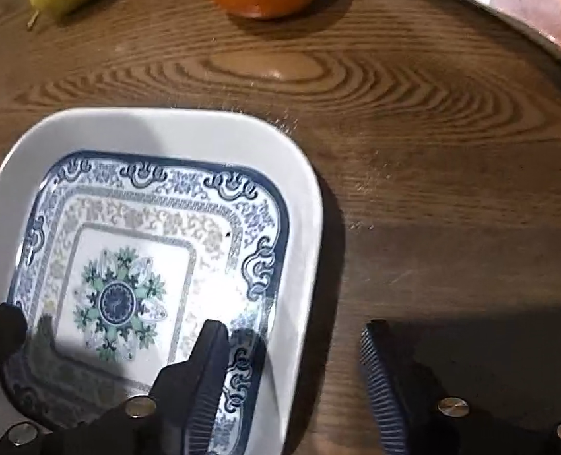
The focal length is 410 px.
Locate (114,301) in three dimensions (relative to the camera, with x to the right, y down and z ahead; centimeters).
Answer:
(-6.4, 2.8, 14.7)

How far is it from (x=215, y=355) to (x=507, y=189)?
0.122m

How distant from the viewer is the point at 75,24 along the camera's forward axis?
208 millimetres

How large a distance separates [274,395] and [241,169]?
83mm

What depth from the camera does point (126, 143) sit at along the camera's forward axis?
16.3 cm

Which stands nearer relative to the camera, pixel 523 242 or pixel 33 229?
pixel 523 242

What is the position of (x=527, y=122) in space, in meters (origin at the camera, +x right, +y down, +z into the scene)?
(0.105, -0.045, 0.147)

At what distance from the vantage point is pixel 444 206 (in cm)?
14.3

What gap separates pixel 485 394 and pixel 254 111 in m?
0.143

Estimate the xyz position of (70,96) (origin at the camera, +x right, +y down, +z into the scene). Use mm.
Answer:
(-112, -69, 188)

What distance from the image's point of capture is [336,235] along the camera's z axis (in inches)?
5.73

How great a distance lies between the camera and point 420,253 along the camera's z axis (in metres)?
0.139

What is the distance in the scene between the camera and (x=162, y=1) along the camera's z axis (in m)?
0.199

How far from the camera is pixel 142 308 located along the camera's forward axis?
14.4 cm

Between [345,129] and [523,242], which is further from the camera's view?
[345,129]

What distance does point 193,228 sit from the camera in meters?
0.150

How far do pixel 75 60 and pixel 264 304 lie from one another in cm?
17.4

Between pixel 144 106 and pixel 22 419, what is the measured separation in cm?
15.3

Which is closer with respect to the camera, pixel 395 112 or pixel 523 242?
pixel 523 242

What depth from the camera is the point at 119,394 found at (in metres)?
0.136

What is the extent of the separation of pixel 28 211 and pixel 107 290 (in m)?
0.062
